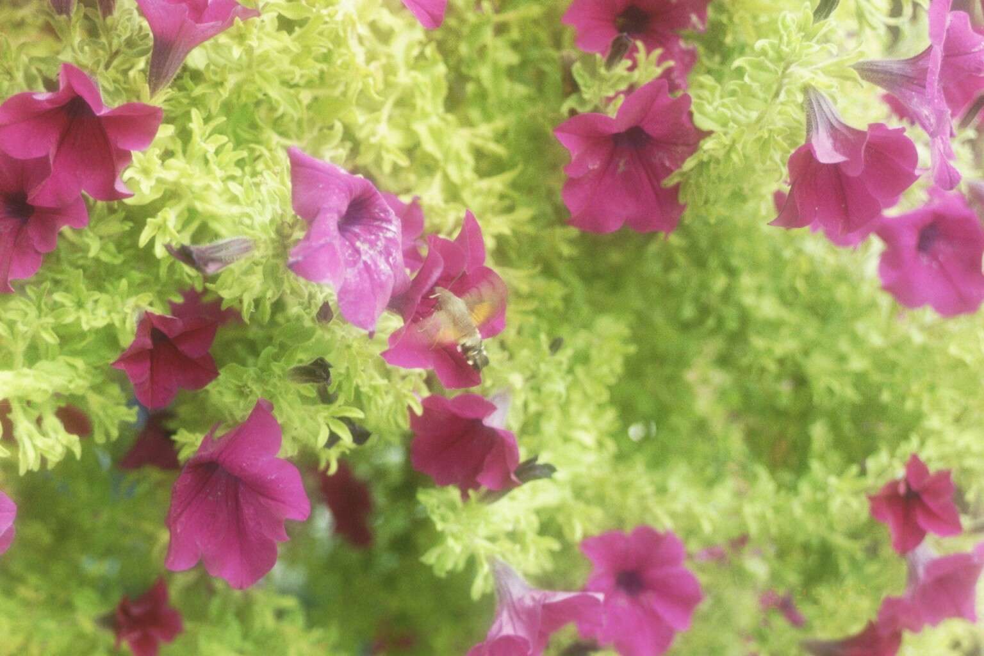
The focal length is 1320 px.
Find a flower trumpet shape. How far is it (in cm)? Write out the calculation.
Position in the image: (235, 503)
Edges: (209, 573), (273, 406)
Apparent span = √((273 - 209)² + (573 - 406)²) = 179 px
Real span ≈ 6.0 cm
Depth = focal length × real span / apparent span = 1320 × 6.0 / 179 = 44.2 cm
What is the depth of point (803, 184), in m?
0.45
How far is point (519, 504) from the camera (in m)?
0.52
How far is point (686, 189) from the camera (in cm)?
50.2
